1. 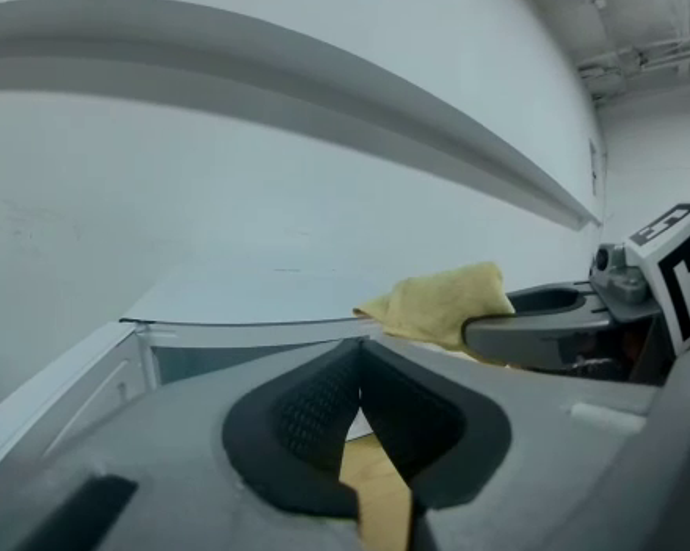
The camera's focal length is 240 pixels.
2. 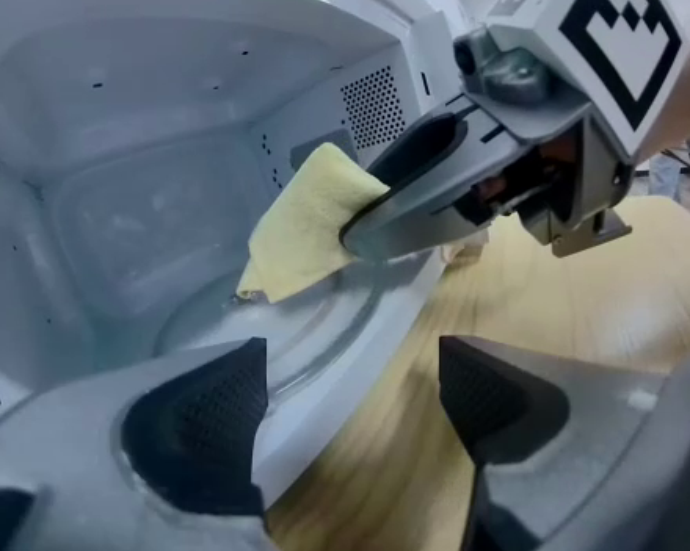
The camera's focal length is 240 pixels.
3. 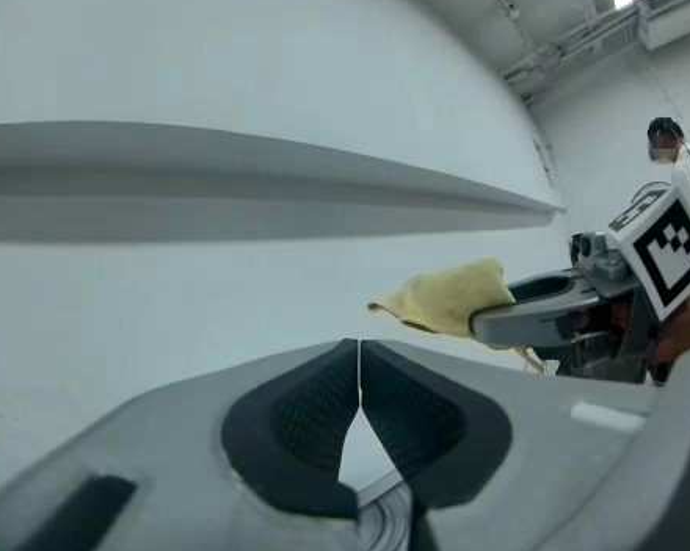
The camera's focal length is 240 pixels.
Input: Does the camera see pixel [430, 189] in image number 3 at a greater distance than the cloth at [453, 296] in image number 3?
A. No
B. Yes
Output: B
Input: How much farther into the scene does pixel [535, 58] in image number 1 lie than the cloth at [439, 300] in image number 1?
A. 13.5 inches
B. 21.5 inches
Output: B
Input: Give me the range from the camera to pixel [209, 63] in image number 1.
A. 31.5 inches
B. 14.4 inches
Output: B
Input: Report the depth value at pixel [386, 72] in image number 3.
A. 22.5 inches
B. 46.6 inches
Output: A
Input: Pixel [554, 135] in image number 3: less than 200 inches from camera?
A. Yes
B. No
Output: A
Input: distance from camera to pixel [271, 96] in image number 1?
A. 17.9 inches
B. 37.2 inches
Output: A
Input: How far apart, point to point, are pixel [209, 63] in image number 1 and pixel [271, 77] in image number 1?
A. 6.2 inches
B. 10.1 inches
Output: A
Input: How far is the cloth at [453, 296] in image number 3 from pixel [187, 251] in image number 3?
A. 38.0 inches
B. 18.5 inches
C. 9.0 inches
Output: B
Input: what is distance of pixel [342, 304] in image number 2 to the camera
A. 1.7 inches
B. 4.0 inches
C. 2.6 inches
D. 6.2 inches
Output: D
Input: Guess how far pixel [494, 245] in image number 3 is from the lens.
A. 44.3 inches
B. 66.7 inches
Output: A
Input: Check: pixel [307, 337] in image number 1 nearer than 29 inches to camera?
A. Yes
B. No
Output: A
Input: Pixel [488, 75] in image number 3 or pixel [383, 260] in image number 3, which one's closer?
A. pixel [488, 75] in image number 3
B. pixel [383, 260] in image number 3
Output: B
